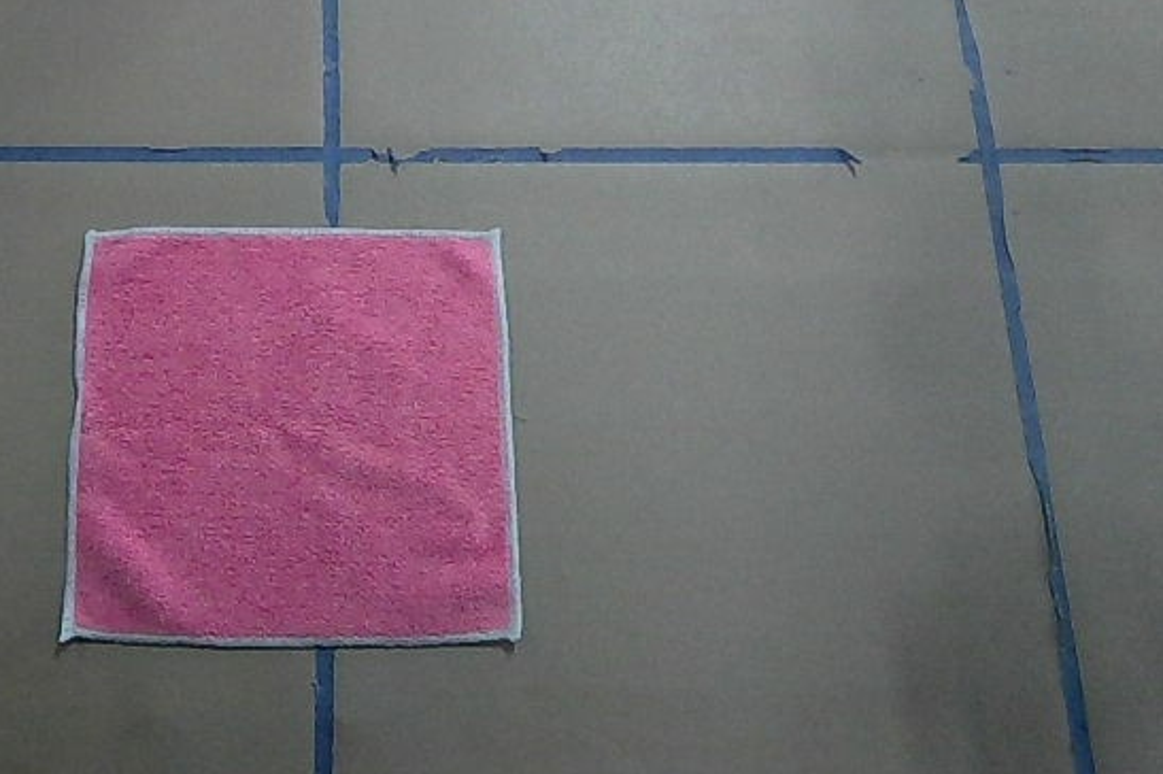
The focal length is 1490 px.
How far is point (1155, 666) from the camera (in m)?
0.79
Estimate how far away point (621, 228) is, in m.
0.89
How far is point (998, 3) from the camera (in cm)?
93.6
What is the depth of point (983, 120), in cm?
91.3
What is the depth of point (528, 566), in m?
0.81
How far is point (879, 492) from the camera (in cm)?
82.7
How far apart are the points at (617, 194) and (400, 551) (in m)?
0.25
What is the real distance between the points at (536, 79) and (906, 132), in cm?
22.7
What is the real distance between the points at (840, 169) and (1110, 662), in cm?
31.4
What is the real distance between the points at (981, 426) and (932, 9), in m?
0.27
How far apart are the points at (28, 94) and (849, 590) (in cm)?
56.0
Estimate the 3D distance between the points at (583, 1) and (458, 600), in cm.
38.9
